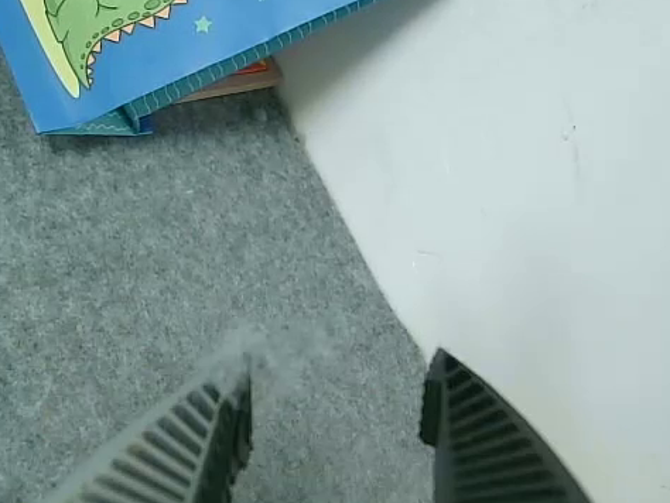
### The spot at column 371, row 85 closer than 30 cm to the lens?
No.

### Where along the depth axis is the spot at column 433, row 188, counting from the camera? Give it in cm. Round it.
44 cm.

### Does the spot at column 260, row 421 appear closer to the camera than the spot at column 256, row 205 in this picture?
Yes.

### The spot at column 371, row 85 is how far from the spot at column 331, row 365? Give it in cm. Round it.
20 cm.

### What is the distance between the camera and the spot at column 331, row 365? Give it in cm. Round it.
44 cm.

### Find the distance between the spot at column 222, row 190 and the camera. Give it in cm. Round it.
43 cm.

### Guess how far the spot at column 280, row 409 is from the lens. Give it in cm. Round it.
40 cm.

